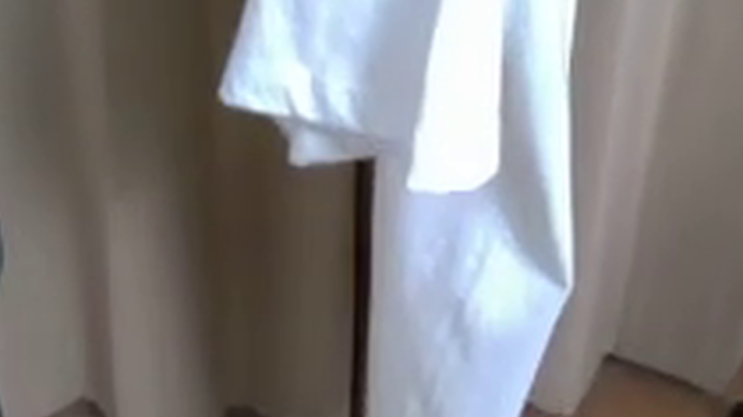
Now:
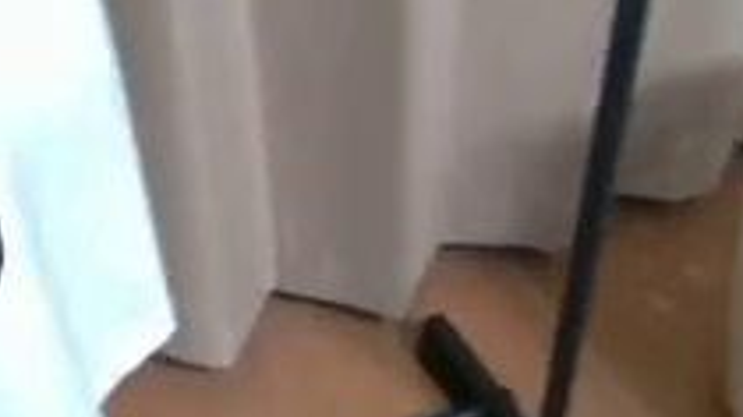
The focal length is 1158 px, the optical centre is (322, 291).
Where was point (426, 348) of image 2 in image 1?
out of view
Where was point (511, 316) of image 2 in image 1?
out of view
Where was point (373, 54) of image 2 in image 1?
out of view
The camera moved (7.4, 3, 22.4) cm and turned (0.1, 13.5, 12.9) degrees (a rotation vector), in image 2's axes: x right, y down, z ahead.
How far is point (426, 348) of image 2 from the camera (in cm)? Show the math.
Match in image 1: out of view, so can't triangulate
Depth by eye ≈ 115.7 cm
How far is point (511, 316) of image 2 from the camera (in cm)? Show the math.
Match in image 1: out of view, so can't triangulate
Depth by eye ≈ 121.1 cm
